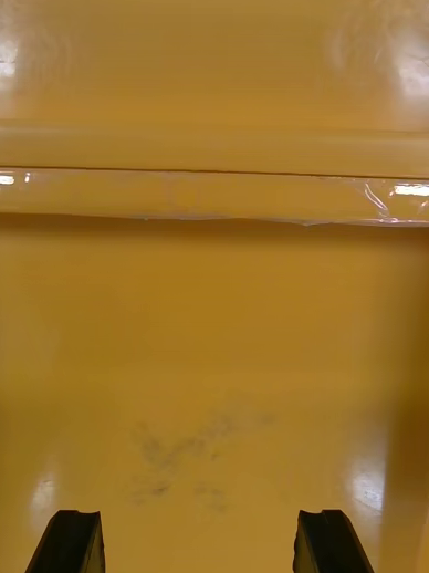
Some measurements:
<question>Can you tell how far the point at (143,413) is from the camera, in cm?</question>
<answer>23.8 cm.</answer>
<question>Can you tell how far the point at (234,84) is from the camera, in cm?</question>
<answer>20.6 cm.</answer>
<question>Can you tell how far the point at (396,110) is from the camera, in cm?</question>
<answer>21.3 cm.</answer>
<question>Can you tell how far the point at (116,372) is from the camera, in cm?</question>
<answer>23.3 cm.</answer>
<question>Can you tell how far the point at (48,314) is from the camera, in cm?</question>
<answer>22.5 cm.</answer>
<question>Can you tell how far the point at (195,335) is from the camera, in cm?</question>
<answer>23.0 cm.</answer>
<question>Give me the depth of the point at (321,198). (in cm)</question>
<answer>15.5 cm.</answer>
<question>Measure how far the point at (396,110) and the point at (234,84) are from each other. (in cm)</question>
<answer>7.7 cm.</answer>
